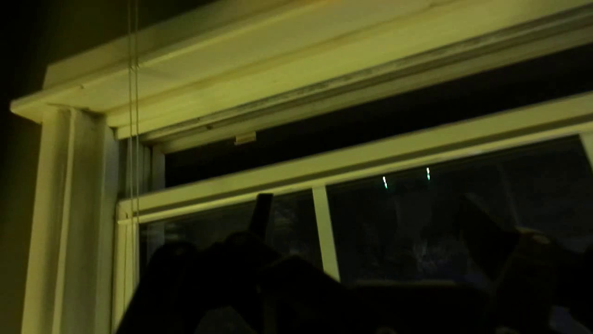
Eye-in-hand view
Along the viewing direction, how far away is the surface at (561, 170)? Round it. 33 cm
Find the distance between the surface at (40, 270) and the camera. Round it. 39 cm
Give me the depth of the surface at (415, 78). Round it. 43 cm
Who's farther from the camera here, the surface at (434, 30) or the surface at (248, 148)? the surface at (248, 148)
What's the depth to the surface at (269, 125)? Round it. 48 cm
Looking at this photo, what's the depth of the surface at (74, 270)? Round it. 40 cm
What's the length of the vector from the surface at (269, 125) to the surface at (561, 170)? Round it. 34 cm
